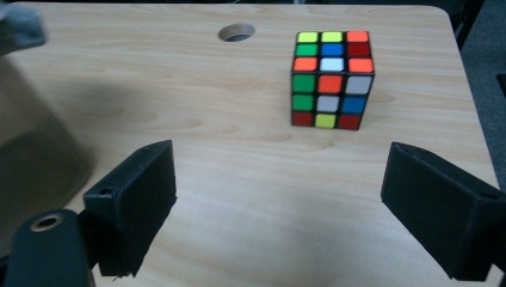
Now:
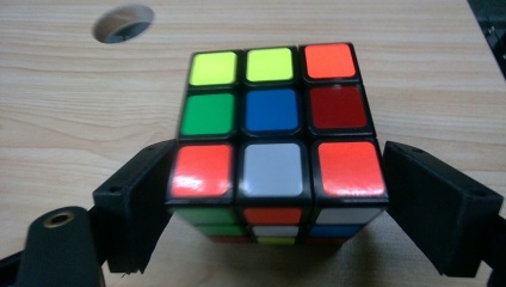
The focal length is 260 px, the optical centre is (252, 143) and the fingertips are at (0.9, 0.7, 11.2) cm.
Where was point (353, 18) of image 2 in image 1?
[378, 37]
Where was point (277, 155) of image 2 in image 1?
[334, 61]
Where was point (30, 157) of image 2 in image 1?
[191, 89]
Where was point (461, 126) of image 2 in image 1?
[433, 89]
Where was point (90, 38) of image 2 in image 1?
[216, 38]
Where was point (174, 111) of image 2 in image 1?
[269, 74]
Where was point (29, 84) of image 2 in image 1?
[184, 58]
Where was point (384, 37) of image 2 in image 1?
[396, 47]
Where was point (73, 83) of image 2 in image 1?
[209, 58]
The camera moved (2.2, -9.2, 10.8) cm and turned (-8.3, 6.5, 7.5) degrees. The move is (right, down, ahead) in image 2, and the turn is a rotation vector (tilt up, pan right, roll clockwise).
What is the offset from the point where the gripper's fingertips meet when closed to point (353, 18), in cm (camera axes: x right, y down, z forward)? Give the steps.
Match in image 1: (378, 37)
Lens distortion: small
Without the rotation = (378, 37) rotated by (8.3, -6.5, -7.5) degrees = (334, -18)
Shift in y = -18 - 18 = -36 px
Pixels from centre = -18 - 143 = -161 px
Depth = (focal length × move down - pixels from centre × move ahead) / shift = (260 × (-9.2) - (-161) × 10.8) / (-36) = (-2392 - (-1738.8)) / (-36) = -653.2 / (-36) = 18.1 cm
Right of the camera = (x - centre x) × depth / focal length = (353 - 252) × 18.1 / 260 = 7.0 cm
Down from the camera = (y - centre y) × depth / focal length = (18 - 143) × 18.1 / 260 = -8.7 cm
Offset = (right, down, depth) - fingertips = (7.0, -8.7, 18.1) - (0.9, 0.7, 11.2) = (6.1, -9.4, 6.9) cm
Would the fingertips close on that exact spot? no
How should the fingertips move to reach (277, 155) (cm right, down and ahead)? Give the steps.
Match in image 1: (334, 61)
Lens distortion: small
Without the rotation = (334, 61) rotated by (8.3, -6.5, -7.5) degrees = (292, 12)
Shift in y = 12 - 155 = -143 px
Pixels from centre = 12 - 143 = -131 px
Depth = (focal length × move down - pixels from centre × move ahead) / shift = (260 × (-9.2) - (-131) × 10.8) / (-143) = (-2392 - (-1414.8)) / (-143) = -977.2 / (-143) = 6.8 cm
Right of the camera = (x - centre x) × depth / focal length = (277 - 252) × 6.8 / 260 = 0.7 cm
Down from the camera = (y - centre y) × depth / focal length = (155 - 143) × 6.8 / 260 = 0.3 cm
Offset = (right, down, depth) - fingertips = (0.7, 0.3, 6.8) - (0.9, 0.7, 11.2) = (-0.2, -0.4, -4.4) cm
Would the fingertips close on that exact spot? maybe
